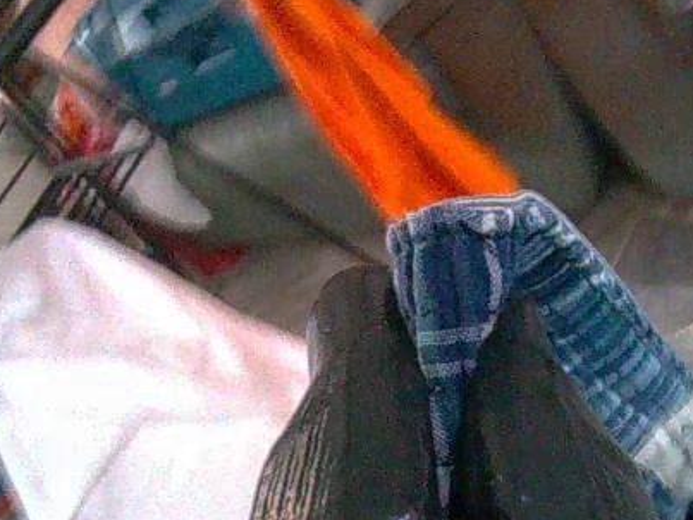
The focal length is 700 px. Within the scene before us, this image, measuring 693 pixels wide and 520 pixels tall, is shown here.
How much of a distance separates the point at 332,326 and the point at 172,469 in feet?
1.42

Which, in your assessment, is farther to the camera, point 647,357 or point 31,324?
point 31,324

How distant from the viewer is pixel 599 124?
0.90m

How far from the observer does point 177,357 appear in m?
0.53

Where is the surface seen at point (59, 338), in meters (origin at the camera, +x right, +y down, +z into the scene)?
(-0.195, 0.053, 0.481)

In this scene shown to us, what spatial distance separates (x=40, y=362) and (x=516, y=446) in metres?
0.45

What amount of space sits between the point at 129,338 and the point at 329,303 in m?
0.47

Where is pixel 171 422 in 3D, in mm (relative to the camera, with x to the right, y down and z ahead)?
(-123, 114, 491)

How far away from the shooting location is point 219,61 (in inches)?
42.40

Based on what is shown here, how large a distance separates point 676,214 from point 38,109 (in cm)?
109.4

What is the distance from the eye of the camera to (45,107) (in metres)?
1.29

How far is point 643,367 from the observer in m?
0.10

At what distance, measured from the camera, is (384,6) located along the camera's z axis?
2.841 feet

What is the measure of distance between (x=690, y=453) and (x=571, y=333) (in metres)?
0.03

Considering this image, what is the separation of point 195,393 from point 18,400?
12.5cm

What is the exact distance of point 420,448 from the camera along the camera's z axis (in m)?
0.06

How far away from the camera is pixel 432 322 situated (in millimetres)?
71

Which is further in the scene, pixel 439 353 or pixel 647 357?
pixel 647 357

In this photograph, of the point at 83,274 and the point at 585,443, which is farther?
the point at 83,274

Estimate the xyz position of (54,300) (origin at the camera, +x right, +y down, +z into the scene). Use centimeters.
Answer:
(-21.0, 2.9, 51.0)

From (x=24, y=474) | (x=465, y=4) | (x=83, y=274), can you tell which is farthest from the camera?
(x=465, y=4)

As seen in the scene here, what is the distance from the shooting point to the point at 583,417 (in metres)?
0.07

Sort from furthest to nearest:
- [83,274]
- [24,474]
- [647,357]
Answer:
[83,274]
[24,474]
[647,357]
